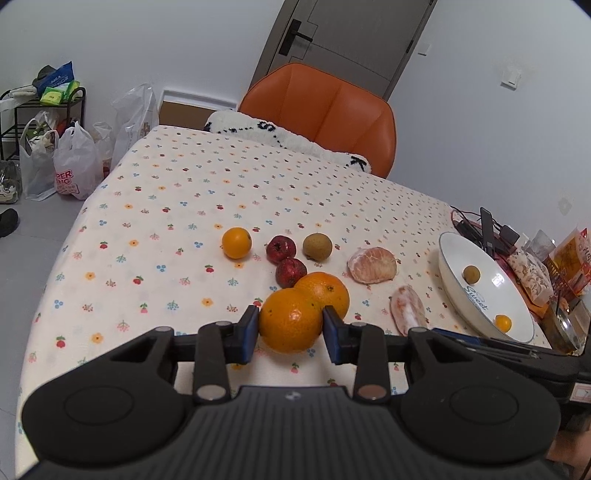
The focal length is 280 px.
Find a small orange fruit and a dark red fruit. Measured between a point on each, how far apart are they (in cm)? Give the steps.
Small orange fruit: pixel (236, 242), depth ≈ 21.5 cm
Dark red fruit: pixel (290, 270), depth ≈ 21.3 cm
Gap across the image ≈ 4.8 cm
Depth gap = 21.5 - 21.3 = 0.2 cm
Distance = √(gap across the image² + depth gap²) = √(4.8² + 0.2²) = 4.8 cm
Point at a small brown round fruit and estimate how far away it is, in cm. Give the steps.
Pixel: (317, 247)
Opposite edges: (303, 241), (331, 251)
Size in pixels = √((331 - 303)² + (251 - 241)²) = 30 px
Actual size ≈ 2.8 cm
Depth = focal length · actual size / size in pixels = 280 · 2.8 / 30 = 26.1 cm
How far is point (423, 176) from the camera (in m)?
1.324
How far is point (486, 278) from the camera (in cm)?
36.6
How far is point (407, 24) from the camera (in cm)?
122.5
